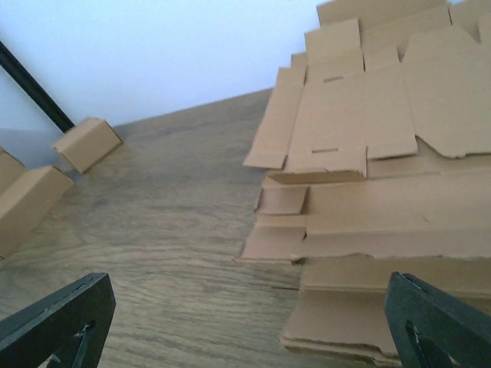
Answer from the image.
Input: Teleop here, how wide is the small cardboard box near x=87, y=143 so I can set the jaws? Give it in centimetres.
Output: 10.7
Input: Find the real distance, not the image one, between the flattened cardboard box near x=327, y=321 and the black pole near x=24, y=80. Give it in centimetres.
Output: 92.1
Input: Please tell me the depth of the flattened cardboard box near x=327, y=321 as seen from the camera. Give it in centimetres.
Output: 19.9
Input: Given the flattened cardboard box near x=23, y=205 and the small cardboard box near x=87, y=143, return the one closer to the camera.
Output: flattened cardboard box
